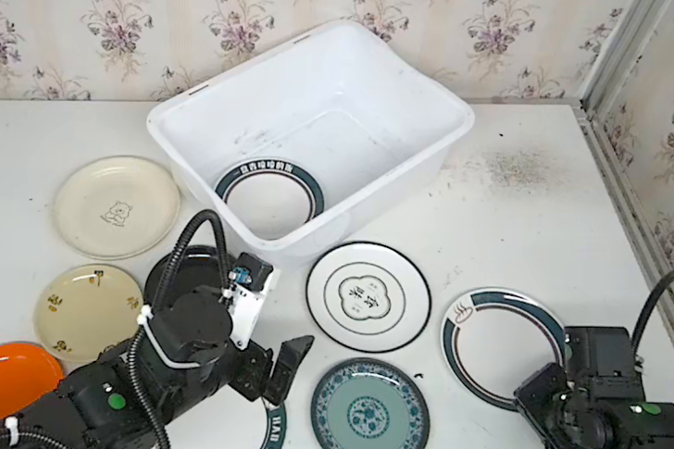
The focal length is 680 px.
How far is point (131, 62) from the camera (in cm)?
122.2
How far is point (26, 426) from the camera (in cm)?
52.5
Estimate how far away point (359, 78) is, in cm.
114.7
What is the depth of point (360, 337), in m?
0.943
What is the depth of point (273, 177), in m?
1.115
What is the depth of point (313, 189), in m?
1.092
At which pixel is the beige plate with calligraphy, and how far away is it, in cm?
(73, 305), 96.5 cm
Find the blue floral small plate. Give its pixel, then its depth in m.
(369, 418), 0.865 m
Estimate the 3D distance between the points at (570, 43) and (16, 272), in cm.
101.1
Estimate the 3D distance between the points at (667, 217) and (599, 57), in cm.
31.3
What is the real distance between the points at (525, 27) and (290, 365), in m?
0.802
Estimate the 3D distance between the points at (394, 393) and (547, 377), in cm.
19.2
